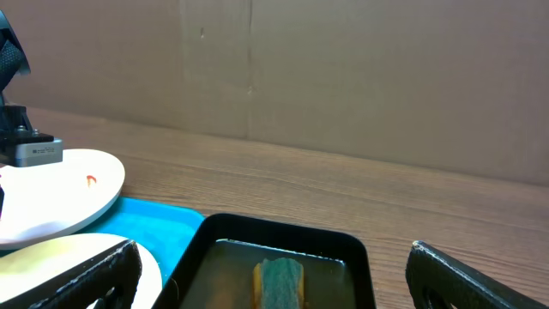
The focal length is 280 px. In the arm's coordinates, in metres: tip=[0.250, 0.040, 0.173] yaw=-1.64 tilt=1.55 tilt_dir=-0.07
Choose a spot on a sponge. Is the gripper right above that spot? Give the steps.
Sponge: at (279, 283)
Where the gripper would land: below the image
Error right in the image ≈ 0.018 m
Error up in the image ≈ 0.113 m
Image right, in the arm's axes = (cos(yaw), sin(yaw)) = (cos(-1.64), sin(-1.64)) = (-0.069, -0.998)
Image up, in the arm's axes = (-sin(yaw), cos(yaw)) = (0.998, -0.069)
Move = error right × image right + error up × image up = 0.018 × (-0.069, -0.998) + 0.113 × (0.998, -0.069) = (0.112, -0.026) m
Target = tip + move = (0.250, 0.040) + (0.112, -0.026) = (0.362, 0.014) m
Length of the move = √(0.112² + (-0.026)²) = 0.115 m
Lined up (within 0.02 m)? 0.115 ≥ 0.02, so no
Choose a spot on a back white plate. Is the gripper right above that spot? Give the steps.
Back white plate: at (59, 193)
Where the gripper would land: below the image
Error right in the image ≈ -0.296 m
Error up in the image ≈ 0.259 m
Image right, in the arm's axes = (cos(yaw), sin(yaw)) = (cos(-1.64), sin(-1.64)) = (-0.069, -0.998)
Image up, in the arm's axes = (-sin(yaw), cos(yaw)) = (0.998, -0.069)
Move = error right × image right + error up × image up = -0.296 × (-0.069, -0.998) + 0.259 × (0.998, -0.069) = (0.279, 0.278) m
Target = tip + move = (0.250, 0.040) + (0.279, 0.278) = (0.529, 0.318) m
Length of the move = √(0.279² + 0.278²) = 0.394 m
Lined up (within 0.02 m)? 0.394 ≥ 0.02, so no
